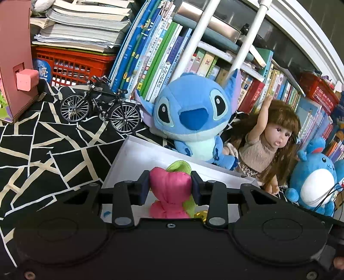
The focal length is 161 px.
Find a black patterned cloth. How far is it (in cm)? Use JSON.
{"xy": [43, 146], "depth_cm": 20.0}
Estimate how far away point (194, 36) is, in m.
0.286
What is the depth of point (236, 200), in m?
0.089
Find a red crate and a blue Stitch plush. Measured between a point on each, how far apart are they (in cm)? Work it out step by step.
Red crate: at (70, 64), depth ≈ 27.5 cm
Blue Stitch plush: at (189, 120), depth ≈ 25.8 cm
Gap across the image ≈ 27.9 cm
Depth gap = 27.5 − 25.8 = 1.7 cm
Total distance = √(gap across the image² + depth gap²) = √(27.9² + 1.7²) = 28.0 cm
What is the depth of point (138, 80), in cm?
33.6
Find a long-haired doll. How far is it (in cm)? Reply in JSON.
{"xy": [268, 146], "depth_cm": 32.9}
